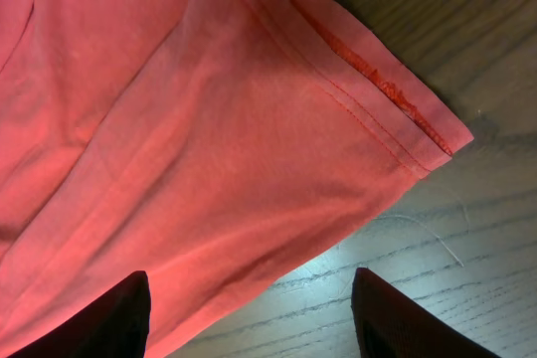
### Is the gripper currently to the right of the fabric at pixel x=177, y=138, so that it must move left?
yes

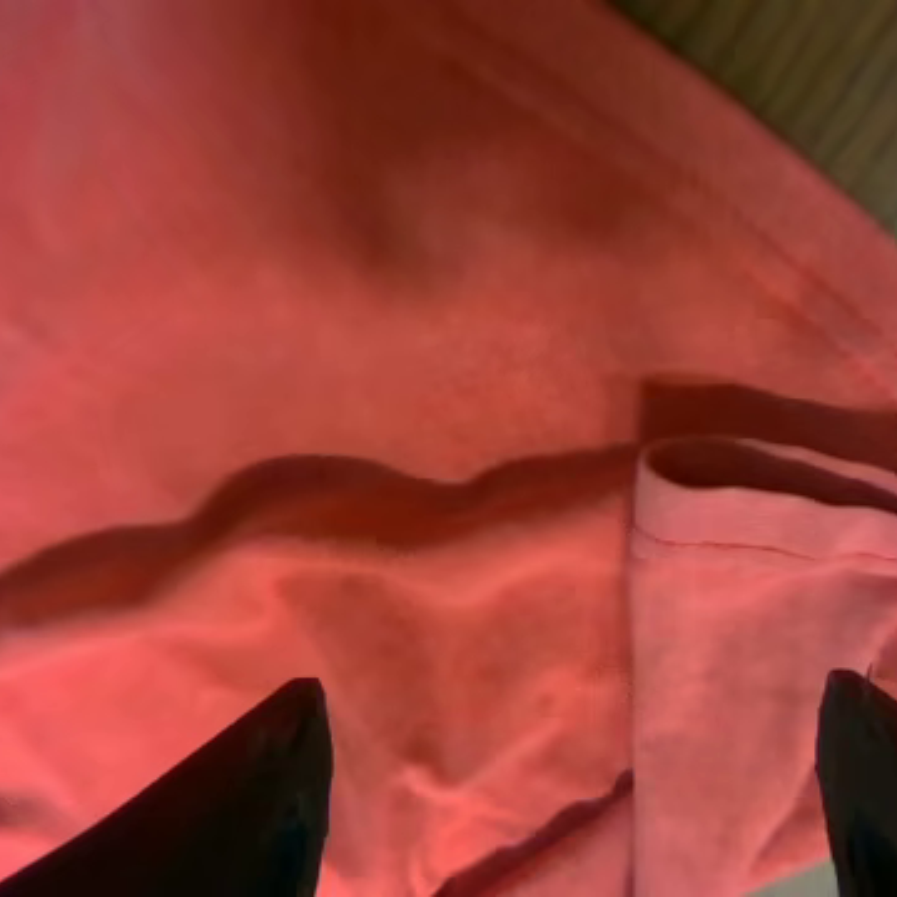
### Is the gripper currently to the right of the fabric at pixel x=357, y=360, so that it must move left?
yes

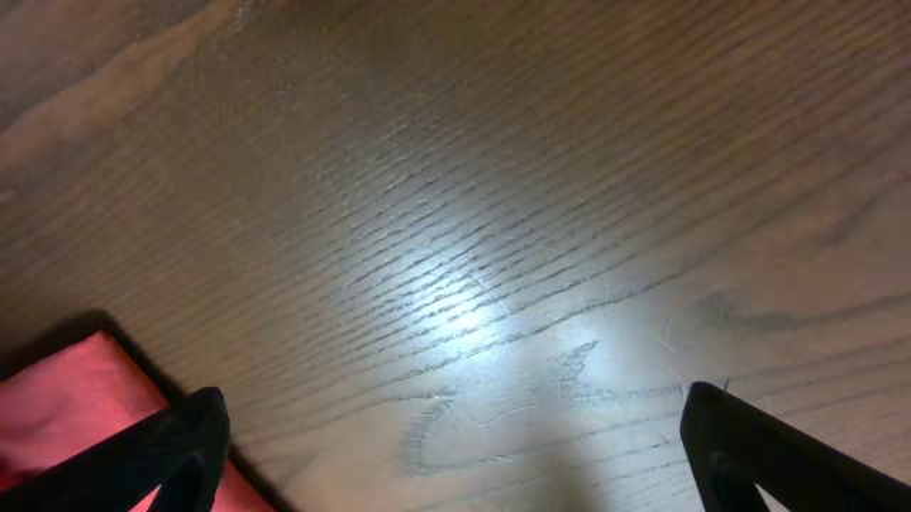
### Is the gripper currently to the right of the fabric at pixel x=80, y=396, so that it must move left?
yes

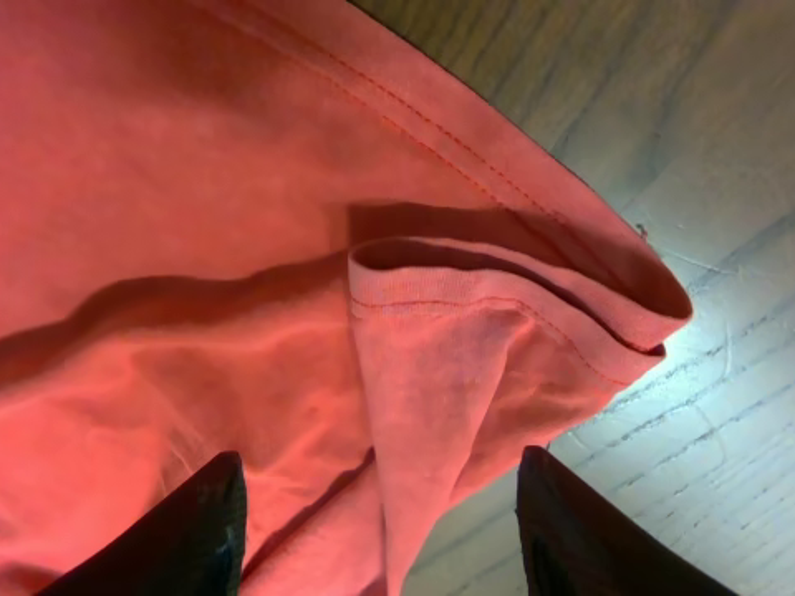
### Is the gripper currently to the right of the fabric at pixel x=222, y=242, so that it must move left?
yes

